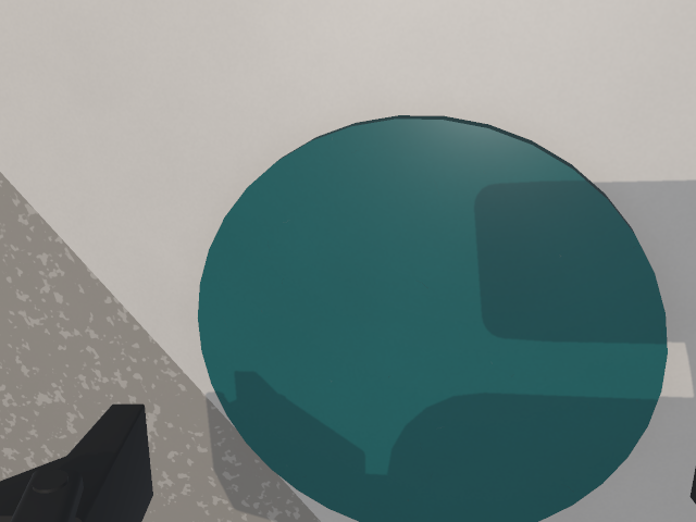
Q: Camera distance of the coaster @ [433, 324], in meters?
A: 0.147 meters
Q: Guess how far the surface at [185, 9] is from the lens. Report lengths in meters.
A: 0.138 meters
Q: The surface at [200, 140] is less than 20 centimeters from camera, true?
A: yes
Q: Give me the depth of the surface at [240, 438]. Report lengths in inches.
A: 6.9 inches
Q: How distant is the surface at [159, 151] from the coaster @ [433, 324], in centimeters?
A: 7.0 centimeters
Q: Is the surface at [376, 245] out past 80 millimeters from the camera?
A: yes
